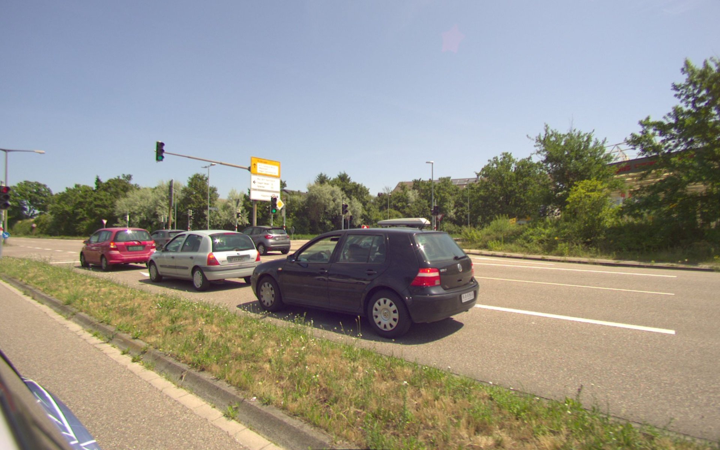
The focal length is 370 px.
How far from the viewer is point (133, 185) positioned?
65.3 metres

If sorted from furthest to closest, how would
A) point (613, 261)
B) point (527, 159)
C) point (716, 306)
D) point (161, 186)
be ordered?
point (161, 186) > point (527, 159) > point (613, 261) > point (716, 306)

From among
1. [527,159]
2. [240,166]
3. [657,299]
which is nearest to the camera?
[657,299]

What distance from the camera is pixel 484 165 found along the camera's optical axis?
40.4 metres

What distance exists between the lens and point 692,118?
1868cm

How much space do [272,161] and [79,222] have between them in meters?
55.7

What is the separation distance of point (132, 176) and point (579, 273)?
70.3m

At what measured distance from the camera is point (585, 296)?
7.64m

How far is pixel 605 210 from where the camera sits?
19.2 m

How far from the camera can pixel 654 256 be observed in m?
16.3

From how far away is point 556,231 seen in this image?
2137 cm

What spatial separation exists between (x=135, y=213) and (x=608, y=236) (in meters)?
60.7

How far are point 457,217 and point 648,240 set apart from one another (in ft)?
177

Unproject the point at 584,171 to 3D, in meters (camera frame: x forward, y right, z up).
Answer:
(22.68, 13.96, 3.04)

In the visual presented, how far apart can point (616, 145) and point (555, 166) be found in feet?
23.6

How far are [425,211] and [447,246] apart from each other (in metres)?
65.9

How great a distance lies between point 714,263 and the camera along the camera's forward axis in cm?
1434

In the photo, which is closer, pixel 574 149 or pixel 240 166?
pixel 574 149

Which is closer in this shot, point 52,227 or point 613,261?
point 613,261

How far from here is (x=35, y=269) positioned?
12.1m

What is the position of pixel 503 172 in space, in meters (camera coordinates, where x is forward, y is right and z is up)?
(37.66, 15.03, 5.05)

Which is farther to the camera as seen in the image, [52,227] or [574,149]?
[52,227]

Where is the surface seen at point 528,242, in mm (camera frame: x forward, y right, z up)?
(22226, 10323, -1047)
